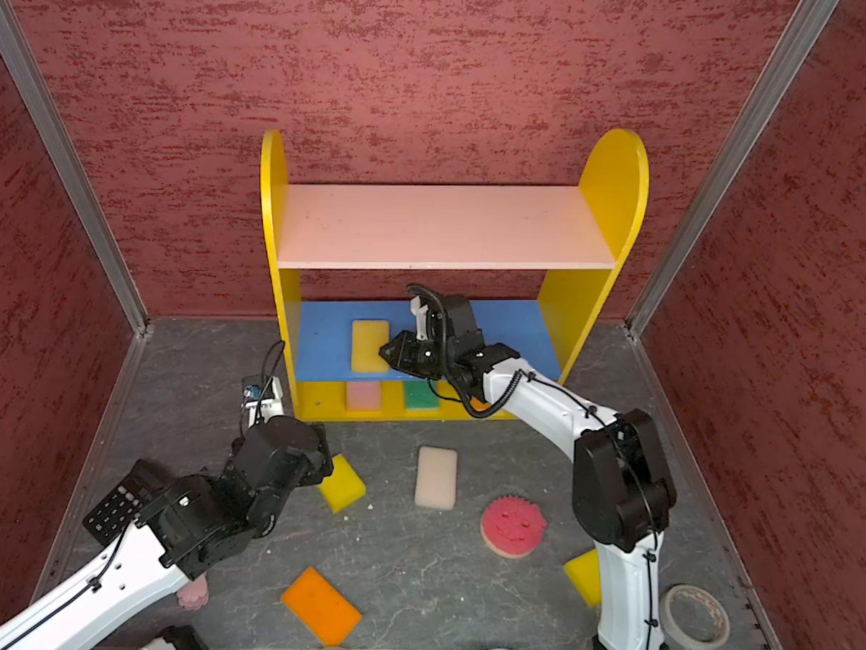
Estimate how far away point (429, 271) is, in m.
1.16
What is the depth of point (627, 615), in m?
0.62
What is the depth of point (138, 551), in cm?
45.6
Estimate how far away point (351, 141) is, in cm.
92.5
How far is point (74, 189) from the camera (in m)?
0.99
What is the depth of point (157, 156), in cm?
95.6
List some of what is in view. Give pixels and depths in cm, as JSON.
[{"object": "beige masking tape roll", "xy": [689, 618], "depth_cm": 82.4}, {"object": "beige white sponge", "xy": [436, 475], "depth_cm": 95.8}, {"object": "round pink smiley sponge", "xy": [513, 527], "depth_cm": 88.3}, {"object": "orange sponge", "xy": [310, 595], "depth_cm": 82.4}, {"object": "black calculator", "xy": [136, 484], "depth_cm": 93.9}]
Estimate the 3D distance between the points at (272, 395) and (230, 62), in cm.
57.1
